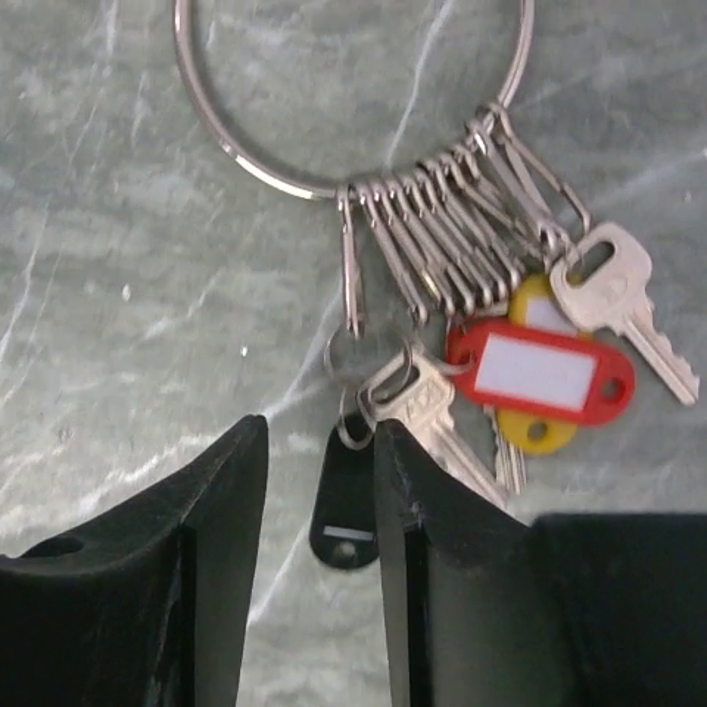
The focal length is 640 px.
<question>Assuming the camera doesn't move, which way should the small silver key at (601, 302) be pushed sideways so it sits in the horizontal centre of the image?</question>
<answer>left</answer>
<question>Tell me whether the yellow tag at (539, 435) needs to go down or up in the image to reach the small silver key.</question>
<answer>up</answer>
<question>is the red tag at (557, 376) too wide for a gripper opening of 0.011 m?</question>
<answer>yes</answer>
